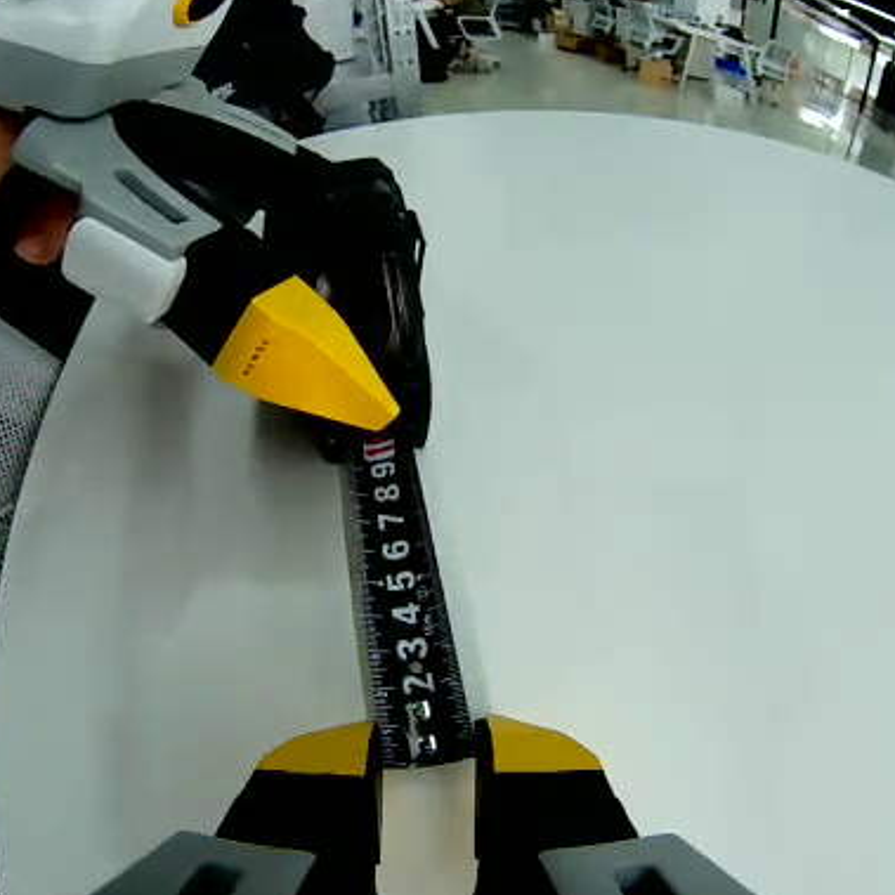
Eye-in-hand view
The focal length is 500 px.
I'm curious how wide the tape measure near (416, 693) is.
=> 2.2 centimeters
